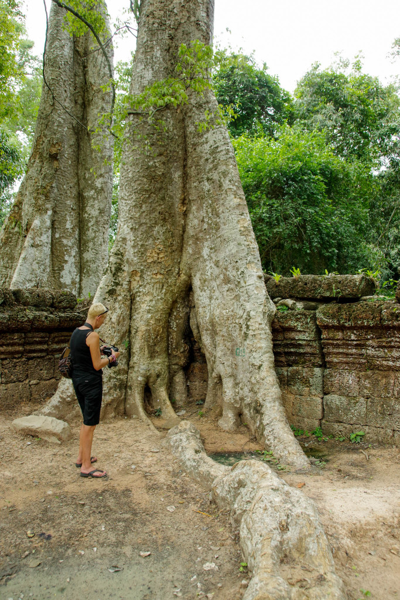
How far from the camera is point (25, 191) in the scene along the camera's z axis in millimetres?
6297

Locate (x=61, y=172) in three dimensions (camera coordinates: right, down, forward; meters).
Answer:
(-2.24, -2.05, 6.30)

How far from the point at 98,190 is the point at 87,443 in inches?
191

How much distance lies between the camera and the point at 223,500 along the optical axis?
94.4 inches

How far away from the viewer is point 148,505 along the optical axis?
8.14 feet

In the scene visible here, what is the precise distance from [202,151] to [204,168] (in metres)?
0.21

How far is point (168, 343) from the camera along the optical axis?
14.4 feet

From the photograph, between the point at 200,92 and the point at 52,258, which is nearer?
the point at 200,92

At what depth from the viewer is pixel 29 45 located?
57.6ft

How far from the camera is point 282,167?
10.0 m

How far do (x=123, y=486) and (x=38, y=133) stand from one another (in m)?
5.89

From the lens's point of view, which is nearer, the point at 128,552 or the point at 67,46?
the point at 128,552

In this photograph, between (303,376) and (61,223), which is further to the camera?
(61,223)

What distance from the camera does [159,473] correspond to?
2902 mm

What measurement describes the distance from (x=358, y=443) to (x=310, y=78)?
13775mm

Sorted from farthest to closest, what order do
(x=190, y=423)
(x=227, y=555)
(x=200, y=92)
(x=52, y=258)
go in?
(x=52, y=258), (x=200, y=92), (x=190, y=423), (x=227, y=555)

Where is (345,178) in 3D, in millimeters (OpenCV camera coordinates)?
(4139, -3463, 11141)

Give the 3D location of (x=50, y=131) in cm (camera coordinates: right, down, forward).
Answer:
(-245, -276, 640)

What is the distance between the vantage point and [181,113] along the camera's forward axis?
462 centimetres

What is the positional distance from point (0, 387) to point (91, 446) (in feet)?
4.45

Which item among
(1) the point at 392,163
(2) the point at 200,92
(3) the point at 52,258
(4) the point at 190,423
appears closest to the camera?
(4) the point at 190,423

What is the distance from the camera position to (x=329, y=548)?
5.73 ft

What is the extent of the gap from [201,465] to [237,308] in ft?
5.27
